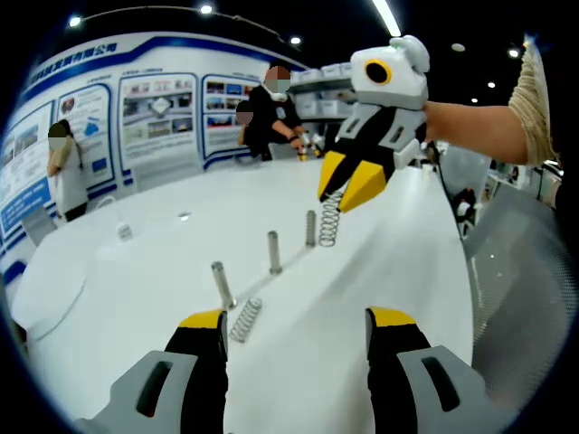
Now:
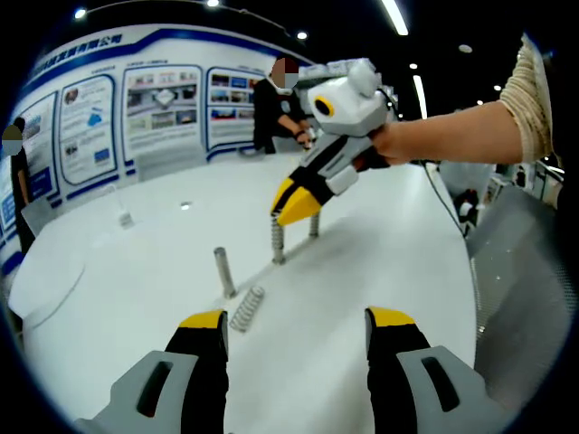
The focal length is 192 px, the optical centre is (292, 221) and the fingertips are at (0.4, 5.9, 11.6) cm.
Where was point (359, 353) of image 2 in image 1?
[360, 356]
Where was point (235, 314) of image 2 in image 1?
[234, 325]
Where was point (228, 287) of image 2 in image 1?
[226, 299]
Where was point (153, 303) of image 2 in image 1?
[154, 315]
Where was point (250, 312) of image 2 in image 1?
[249, 323]
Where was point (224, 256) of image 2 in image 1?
[222, 270]
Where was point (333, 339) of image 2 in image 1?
[332, 346]
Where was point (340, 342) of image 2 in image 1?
[340, 348]
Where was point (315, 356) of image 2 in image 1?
[314, 363]
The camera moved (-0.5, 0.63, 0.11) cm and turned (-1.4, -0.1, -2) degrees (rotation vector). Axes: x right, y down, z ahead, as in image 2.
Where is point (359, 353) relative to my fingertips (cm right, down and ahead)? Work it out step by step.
In image 1: (360, 356)
Lens distortion: too large to triangulate
Estimated depth ≈ 12.6 cm
Right of the camera ≈ 5.6 cm
Down from the camera ≈ 11.1 cm
Offset = (right, down, depth) - fingertips = (5.6, 11.1, 12.6) - (0.4, 5.9, 11.6) = (5.2, 5.2, 1.0) cm
Between the fingers? no
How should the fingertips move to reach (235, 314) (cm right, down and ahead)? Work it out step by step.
In image 1: (234, 325)
Lens distortion: too large to triangulate
Estimated depth ≈ 15.9 cm
Right of the camera ≈ -5.4 cm
Down from the camera ≈ 8.7 cm
Offset = (right, down, depth) - fingertips = (-5.4, 8.7, 15.9) - (0.4, 5.9, 11.6) = (-5.8, 2.8, 4.3) cm
Between the fingers? no
